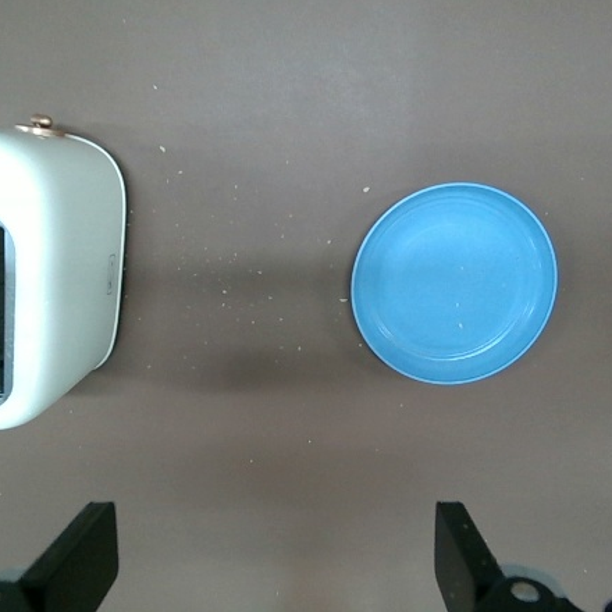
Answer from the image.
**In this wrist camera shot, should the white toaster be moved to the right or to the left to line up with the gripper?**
Right.

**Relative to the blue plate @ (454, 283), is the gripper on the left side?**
Yes.

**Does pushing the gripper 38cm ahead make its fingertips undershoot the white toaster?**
No.

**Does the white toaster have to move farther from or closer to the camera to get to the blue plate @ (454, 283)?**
Farther.

